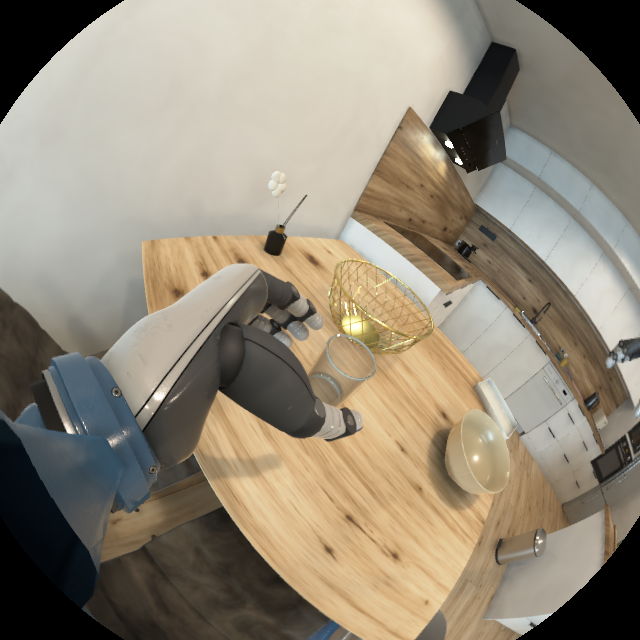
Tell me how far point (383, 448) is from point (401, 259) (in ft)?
2.612

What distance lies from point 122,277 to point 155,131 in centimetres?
48.0

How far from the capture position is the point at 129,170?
35.3cm

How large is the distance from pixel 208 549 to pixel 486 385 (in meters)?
0.976

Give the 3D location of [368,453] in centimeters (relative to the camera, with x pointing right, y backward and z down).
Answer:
(8.2, -33.0, 22.5)

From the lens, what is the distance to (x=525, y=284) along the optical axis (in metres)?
1.916

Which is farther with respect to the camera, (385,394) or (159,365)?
(385,394)

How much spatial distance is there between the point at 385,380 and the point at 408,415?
0.094 m

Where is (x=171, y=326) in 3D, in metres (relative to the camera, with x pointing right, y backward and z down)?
(-0.059, -0.076, 0.003)

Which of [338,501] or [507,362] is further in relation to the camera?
[507,362]

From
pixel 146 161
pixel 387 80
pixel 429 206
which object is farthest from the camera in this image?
pixel 429 206

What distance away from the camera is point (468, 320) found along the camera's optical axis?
2112mm

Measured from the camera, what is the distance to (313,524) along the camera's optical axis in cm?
21.6

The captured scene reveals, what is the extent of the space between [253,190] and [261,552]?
0.901m

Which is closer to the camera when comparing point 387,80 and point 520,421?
point 387,80

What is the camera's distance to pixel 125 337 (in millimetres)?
64

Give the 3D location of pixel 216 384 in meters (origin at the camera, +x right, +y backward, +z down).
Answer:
(-0.044, -0.087, 0.028)

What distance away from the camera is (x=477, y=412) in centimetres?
39.2

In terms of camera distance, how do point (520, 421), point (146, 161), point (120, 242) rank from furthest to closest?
point (520, 421)
point (120, 242)
point (146, 161)

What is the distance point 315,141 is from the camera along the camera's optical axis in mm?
637

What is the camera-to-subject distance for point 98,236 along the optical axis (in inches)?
15.92

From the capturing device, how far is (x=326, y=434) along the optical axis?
0.145m

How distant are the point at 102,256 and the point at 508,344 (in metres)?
3.027
